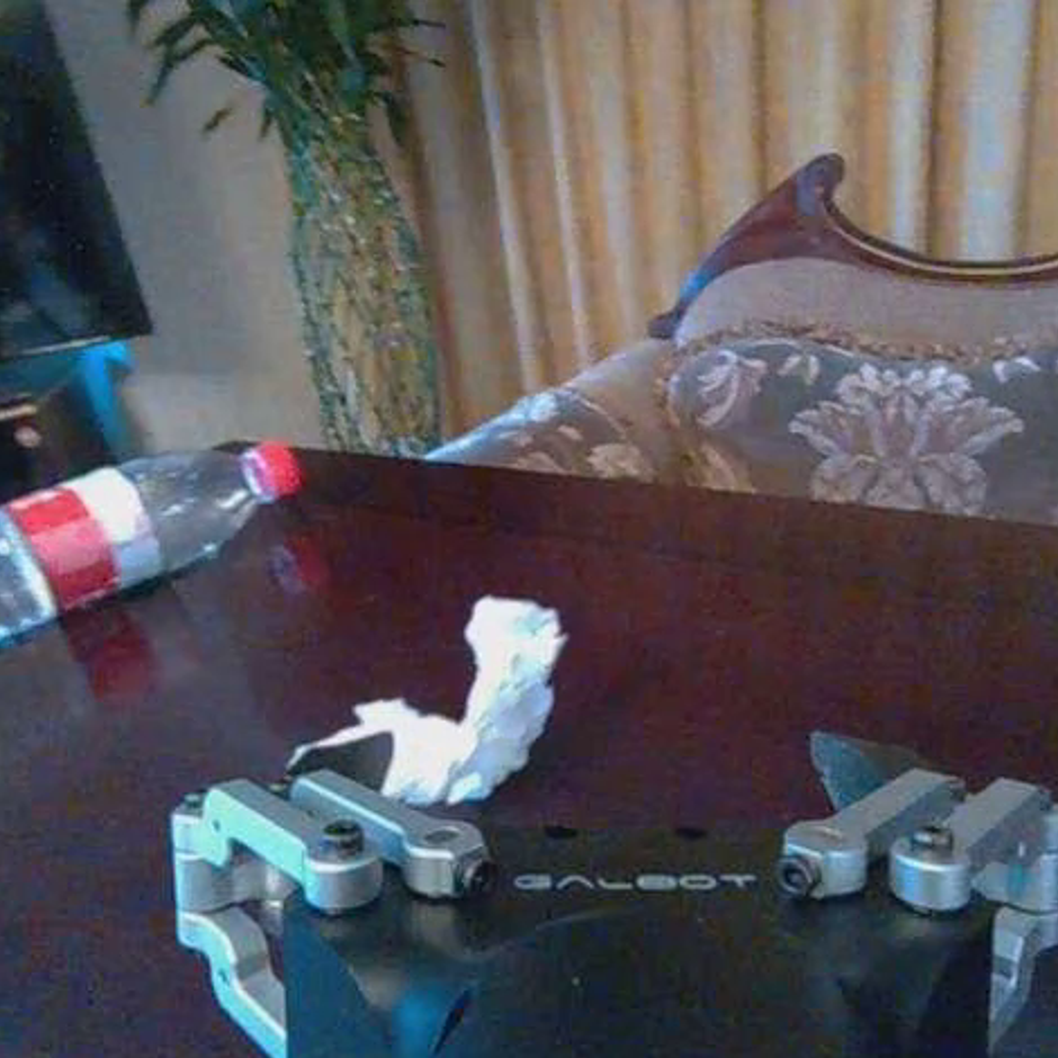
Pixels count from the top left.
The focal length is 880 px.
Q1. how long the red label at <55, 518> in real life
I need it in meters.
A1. 0.057 m

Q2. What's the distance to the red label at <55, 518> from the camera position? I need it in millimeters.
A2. 432 mm

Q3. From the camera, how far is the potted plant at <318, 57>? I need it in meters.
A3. 1.749 m

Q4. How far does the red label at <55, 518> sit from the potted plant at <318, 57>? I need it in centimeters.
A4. 165.1 cm

